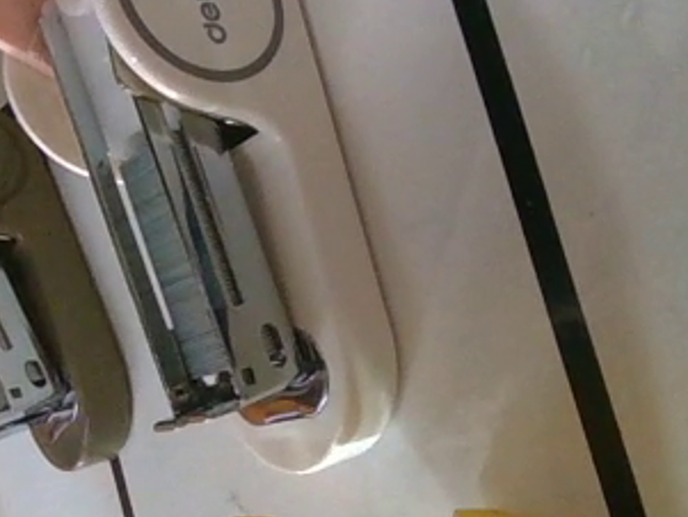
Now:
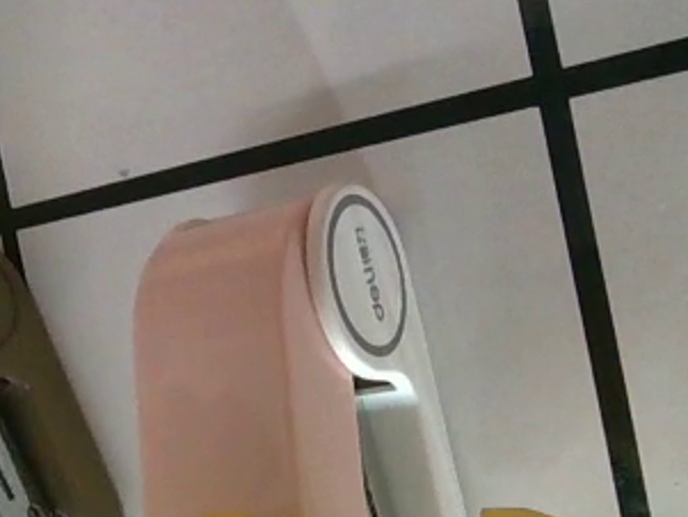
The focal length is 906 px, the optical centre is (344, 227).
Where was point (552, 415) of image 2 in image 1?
[447, 153]
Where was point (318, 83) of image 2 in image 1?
out of view
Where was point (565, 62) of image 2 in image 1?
out of view
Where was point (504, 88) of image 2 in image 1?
out of view
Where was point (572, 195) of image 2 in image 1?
out of view
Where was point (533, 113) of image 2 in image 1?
out of view
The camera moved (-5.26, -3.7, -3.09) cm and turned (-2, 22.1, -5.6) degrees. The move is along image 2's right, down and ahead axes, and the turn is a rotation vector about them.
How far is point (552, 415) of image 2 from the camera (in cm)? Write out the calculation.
In image 1: (447, 153)
Lens distortion: small
With the camera's turn undone = (447, 153) rotated by (2, -22.1, 5.6) degrees = (100, 111)
Shift in x = 100 - 552 = -452 px
Pixels from centre = 100 - 344 = -244 px
Depth = (focal length * move right - pixels from centre * move ahead) / shift = (906 * (-5.26) - (-244) * (-3.09)) / (-452) = (-4765.56 - 753.96) / (-452) = -5519.52 / (-452) = 12.2 cm
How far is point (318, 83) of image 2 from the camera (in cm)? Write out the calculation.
In image 1: out of view, so can't triangulate
Depth: about 13.2 cm
